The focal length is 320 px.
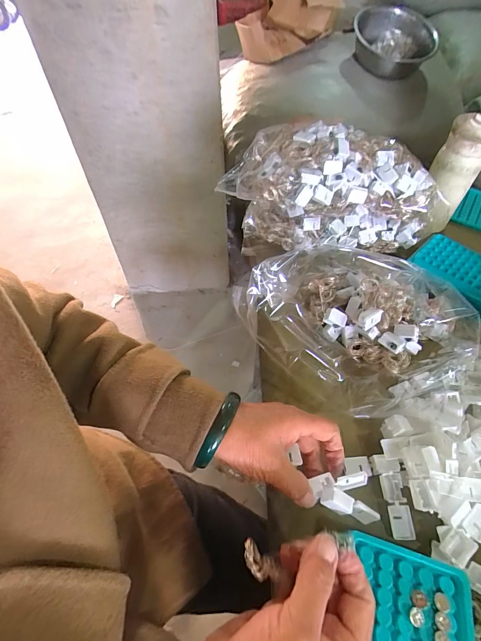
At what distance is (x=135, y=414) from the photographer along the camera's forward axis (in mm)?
271

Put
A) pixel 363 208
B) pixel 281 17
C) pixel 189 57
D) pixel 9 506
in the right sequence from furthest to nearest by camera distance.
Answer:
pixel 281 17 → pixel 189 57 → pixel 363 208 → pixel 9 506

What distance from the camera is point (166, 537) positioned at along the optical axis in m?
0.399

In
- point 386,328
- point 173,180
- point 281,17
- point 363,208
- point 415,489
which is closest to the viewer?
point 415,489

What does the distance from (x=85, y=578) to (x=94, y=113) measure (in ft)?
3.199

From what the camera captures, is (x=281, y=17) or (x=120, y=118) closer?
(x=120, y=118)

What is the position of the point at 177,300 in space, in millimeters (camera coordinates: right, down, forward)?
(-271, -86, 1369)

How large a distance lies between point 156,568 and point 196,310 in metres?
1.062

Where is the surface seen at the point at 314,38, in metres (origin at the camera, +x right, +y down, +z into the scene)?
(0.280, -1.064, 1.201)

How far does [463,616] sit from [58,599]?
0.285 meters

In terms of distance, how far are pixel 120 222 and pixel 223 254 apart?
1.243 feet

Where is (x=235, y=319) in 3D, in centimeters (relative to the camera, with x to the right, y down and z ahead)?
(-1.9, -0.3, 132.5)

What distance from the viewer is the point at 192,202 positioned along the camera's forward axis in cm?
103.1

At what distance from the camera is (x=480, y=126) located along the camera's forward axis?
0.384 metres

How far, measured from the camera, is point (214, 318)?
1364mm

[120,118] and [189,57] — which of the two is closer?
[189,57]

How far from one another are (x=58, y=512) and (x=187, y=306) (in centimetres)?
122.5

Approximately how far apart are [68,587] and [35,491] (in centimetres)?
5.2

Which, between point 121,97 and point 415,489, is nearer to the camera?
point 415,489

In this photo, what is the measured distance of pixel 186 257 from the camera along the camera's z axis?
1.237 metres

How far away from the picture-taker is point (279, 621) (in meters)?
0.183

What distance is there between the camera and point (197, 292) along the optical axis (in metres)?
1.392

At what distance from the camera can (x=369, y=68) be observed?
1.126 metres
